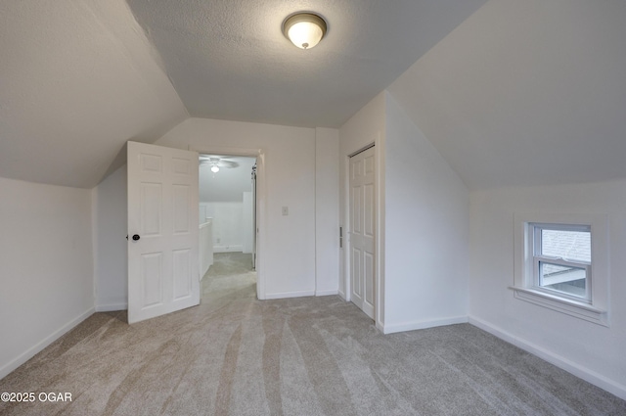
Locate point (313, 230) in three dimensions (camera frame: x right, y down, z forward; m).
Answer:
(0.01, 0.31, 3.66)

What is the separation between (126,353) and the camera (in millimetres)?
2168

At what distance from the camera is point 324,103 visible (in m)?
2.85

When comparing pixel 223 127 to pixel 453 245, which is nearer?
pixel 453 245

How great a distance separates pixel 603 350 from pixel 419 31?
7.98ft

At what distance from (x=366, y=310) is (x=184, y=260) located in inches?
85.3

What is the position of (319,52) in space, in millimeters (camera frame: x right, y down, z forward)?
(47, -1140, 1968)

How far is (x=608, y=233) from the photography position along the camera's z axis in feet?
5.77

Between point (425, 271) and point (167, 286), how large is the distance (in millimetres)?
2772

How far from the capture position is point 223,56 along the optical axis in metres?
2.01

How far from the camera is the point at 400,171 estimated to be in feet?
8.47

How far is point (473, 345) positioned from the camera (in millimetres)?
2314

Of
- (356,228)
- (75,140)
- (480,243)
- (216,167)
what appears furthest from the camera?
(216,167)

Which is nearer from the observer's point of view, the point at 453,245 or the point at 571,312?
the point at 571,312

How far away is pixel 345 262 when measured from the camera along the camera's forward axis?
11.4ft

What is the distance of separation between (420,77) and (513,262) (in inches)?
71.4

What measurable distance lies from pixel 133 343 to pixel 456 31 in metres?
3.45

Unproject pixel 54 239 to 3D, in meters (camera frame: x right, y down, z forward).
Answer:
(-2.35, 0.28, 2.44)

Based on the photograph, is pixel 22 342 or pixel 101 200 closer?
pixel 22 342

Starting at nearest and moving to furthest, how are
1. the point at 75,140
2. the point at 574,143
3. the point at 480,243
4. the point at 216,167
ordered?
the point at 574,143 → the point at 75,140 → the point at 480,243 → the point at 216,167

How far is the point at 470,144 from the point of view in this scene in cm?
233

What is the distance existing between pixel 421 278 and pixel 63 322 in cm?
344

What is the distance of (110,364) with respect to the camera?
6.61 feet
